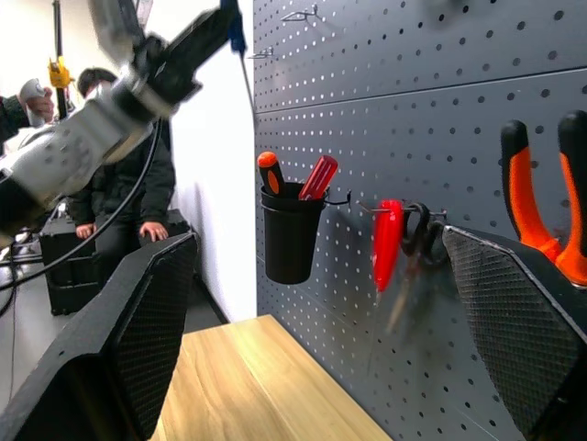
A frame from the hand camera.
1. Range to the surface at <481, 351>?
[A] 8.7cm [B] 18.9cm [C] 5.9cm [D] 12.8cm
A
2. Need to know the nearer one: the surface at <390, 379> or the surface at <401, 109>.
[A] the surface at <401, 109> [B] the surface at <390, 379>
A
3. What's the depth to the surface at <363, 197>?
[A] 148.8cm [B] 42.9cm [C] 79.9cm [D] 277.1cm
B
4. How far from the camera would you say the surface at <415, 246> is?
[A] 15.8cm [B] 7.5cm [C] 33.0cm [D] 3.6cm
C
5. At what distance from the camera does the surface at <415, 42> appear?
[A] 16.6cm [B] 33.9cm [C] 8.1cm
B
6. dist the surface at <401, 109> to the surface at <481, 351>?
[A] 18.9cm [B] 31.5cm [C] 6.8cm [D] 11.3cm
B
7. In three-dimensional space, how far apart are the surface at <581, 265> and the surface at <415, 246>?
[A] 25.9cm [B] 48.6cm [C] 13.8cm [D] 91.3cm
C
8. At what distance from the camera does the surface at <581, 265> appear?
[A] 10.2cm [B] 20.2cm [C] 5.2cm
B
